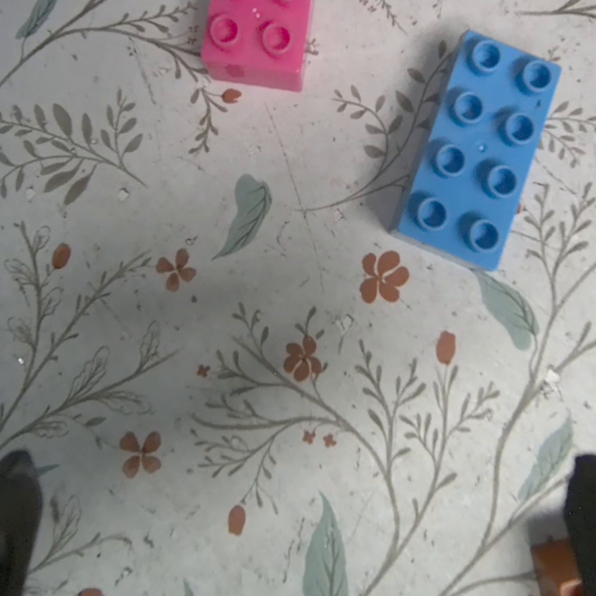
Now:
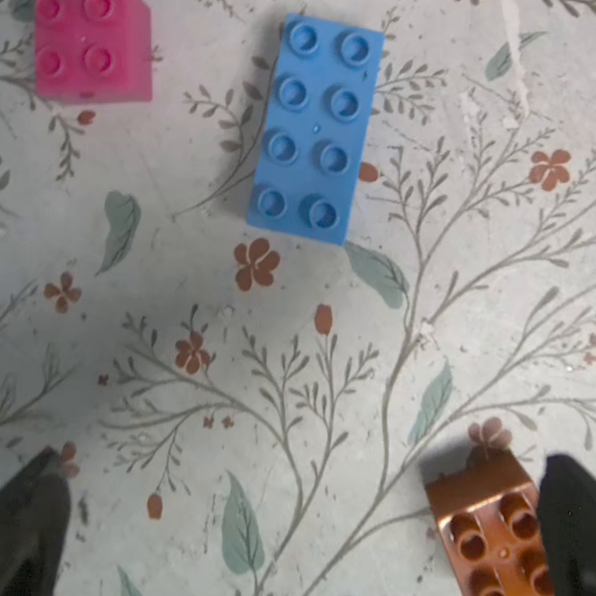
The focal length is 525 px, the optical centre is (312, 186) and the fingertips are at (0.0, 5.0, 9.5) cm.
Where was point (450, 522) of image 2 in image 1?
out of view
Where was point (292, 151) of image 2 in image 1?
[460, 165]
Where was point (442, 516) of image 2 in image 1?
[552, 585]
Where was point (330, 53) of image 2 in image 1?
[507, 75]
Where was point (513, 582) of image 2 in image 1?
out of view
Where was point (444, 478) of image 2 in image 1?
[552, 541]
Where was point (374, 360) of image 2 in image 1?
[493, 401]
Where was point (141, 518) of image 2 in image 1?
[219, 531]
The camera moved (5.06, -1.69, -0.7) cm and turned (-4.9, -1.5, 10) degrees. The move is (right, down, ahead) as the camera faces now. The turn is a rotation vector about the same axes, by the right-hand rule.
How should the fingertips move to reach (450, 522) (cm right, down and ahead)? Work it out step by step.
In image 1: out of view, so can't triangulate
Depth by eye ~ 15.8 cm
Right of the camera ~ 4.2 cm
Down from the camera ~ 9.5 cm
From the fingertips = (right, down, depth) - fingertips = (4.2, 9.5, 15.8) - (0.0, 5.0, 9.5) = (4.2, 4.5, 6.3) cm
Is that point where the fingertips would close? no
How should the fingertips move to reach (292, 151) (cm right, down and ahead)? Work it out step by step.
In image 1: (460, 165)
Lens distortion: small
Without the rotation = (460, 165) rotated by (4.9, 1.5, -10) degrees = (466, 93)
Shift in x = 466 - 292 = 174 px
Pixels from centre = 466 - 312 = 154 px
Depth = (focal length * move right - pixels from centre * move ahead) / shift = (525 * 5.06 - 154 * (-0.7)) / 174 = (2656.5 - (-107.8)) / 174 = 2764.3 / 174 = 15.9 cm
Right of the camera = (x - centre x) * depth / focal length = (292 - 312) * 15.9 / 525 = -0.6 cm
Down from the camera = (y - centre y) * depth / focal length = (151 - 186) * 15.9 / 525 = -1.1 cm
From the fingertips = (right, down, depth) - fingertips = (-0.6, -1.1, 15.9) - (0.0, 5.0, 9.5) = (-0.6, -6.1, 6.4) cm
Is that point where the fingertips would close? no
